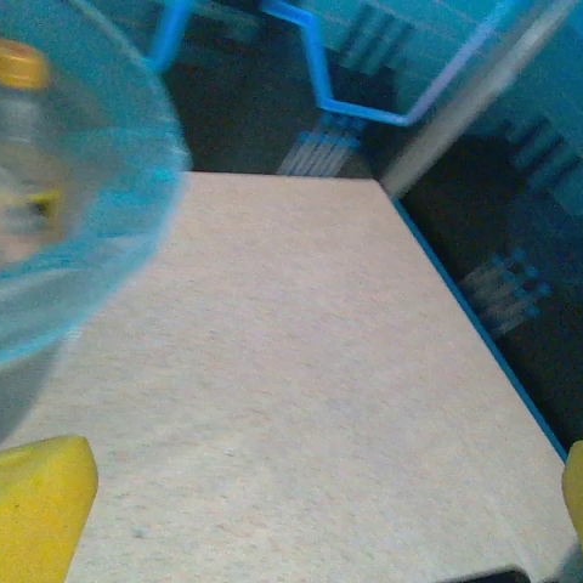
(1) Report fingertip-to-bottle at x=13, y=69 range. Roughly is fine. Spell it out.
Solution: three hundred four millimetres
